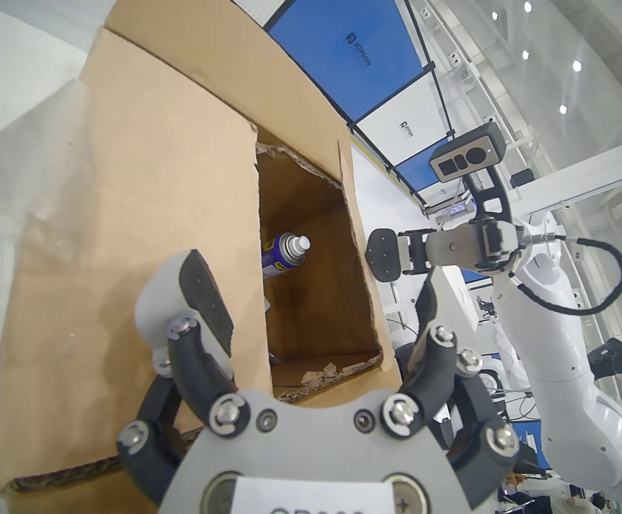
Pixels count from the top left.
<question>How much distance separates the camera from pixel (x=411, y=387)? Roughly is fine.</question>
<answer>3 inches</answer>
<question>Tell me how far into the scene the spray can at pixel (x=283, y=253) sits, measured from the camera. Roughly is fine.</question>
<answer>11 inches</answer>
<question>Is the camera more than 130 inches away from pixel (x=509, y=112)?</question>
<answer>yes</answer>
